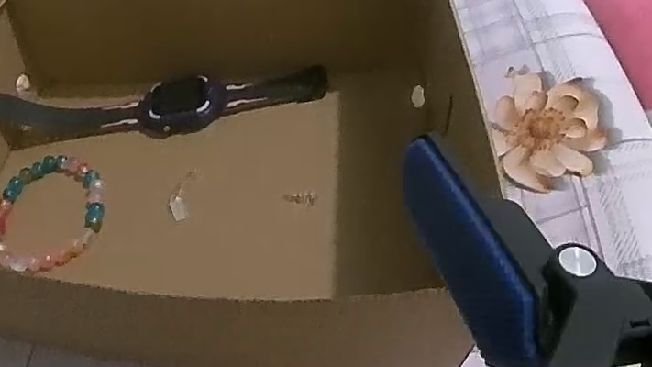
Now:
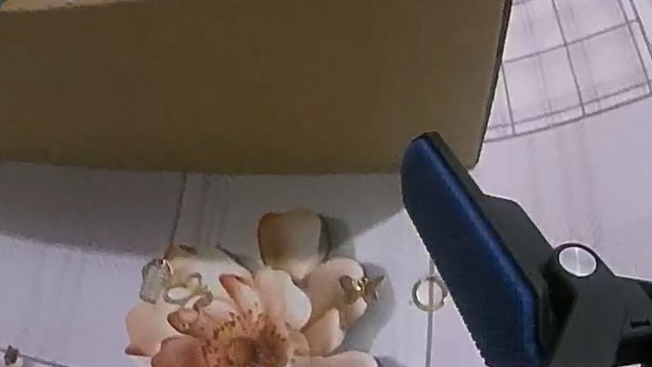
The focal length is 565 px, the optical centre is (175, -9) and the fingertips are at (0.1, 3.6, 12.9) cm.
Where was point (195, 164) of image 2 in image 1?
out of view
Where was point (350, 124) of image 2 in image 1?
[351, 352]
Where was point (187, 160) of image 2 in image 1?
[212, 364]
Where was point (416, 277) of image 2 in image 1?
out of view
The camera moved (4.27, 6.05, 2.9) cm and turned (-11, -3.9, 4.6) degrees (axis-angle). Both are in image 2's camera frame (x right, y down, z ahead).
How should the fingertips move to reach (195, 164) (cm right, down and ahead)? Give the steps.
Match in image 1: out of view, so can't triangulate
Depth ~ 22.0 cm
Right of the camera ~ 0.8 cm
Down from the camera ~ 7.0 cm
Offset = (right, down, depth) - fingertips = (0.8, 7.0, 22.0) - (0.1, 3.6, 12.9) = (0.7, 3.4, 9.1) cm
Is that point where the fingertips would close? no
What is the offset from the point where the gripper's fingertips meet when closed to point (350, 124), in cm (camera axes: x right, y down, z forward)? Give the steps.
Match in image 1: (351, 352)
Lens distortion: too large to triangulate
Depth ~ 17.2 cm
Right of the camera ~ 5.7 cm
Down from the camera ~ 4.3 cm
Offset = (right, down, depth) - fingertips = (5.7, 4.3, 17.2) - (0.1, 3.6, 12.9) = (5.6, 0.7, 4.3) cm
Is that point where the fingertips would close? no
